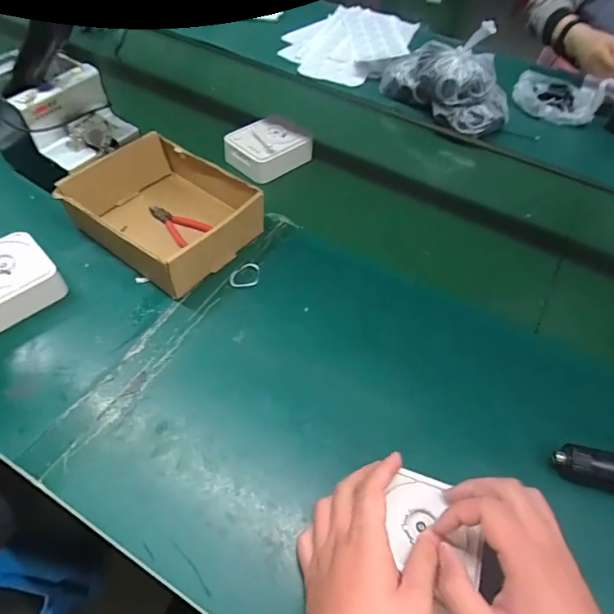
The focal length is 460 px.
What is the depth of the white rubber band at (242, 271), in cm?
61.2
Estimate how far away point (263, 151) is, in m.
0.753
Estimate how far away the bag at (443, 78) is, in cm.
87.8
